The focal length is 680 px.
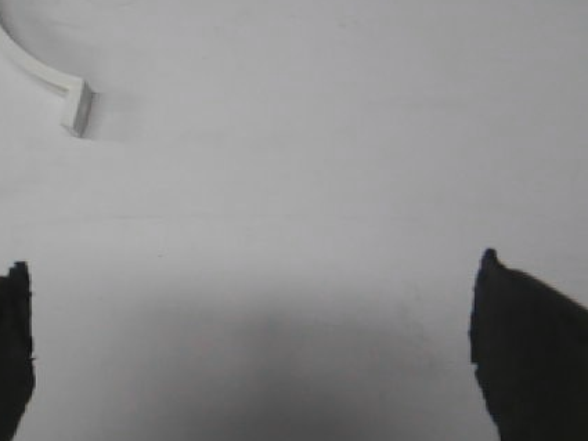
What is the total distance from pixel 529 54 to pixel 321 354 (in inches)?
6.48

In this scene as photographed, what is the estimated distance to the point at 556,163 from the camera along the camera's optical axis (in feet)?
1.012

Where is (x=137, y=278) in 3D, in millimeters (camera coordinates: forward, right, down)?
(278, -64, 24)

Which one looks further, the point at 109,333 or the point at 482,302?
the point at 109,333

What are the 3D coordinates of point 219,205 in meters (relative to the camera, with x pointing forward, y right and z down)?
(0.286, -0.032, -0.006)

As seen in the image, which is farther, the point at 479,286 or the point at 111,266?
the point at 111,266

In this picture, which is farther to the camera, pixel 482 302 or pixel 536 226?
pixel 536 226

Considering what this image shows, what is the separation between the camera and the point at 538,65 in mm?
314

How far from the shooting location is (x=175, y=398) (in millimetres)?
274

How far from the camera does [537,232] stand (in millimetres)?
302

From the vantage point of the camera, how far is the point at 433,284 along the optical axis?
0.961 feet

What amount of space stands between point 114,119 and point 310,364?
0.131 meters

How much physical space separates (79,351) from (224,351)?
5.8 cm

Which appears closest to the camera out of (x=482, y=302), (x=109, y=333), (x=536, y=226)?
(x=482, y=302)

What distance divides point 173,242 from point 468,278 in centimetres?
12.4

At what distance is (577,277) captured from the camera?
30.1 centimetres

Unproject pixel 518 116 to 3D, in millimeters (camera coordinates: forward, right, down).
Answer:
(309, 100, -47)

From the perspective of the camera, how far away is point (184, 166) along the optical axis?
287 millimetres

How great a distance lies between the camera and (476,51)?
1.020ft

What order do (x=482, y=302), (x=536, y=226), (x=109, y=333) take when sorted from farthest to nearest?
(x=536, y=226) → (x=109, y=333) → (x=482, y=302)

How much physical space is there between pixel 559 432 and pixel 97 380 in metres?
0.213

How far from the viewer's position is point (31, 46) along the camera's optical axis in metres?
0.286

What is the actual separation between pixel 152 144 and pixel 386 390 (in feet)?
0.459
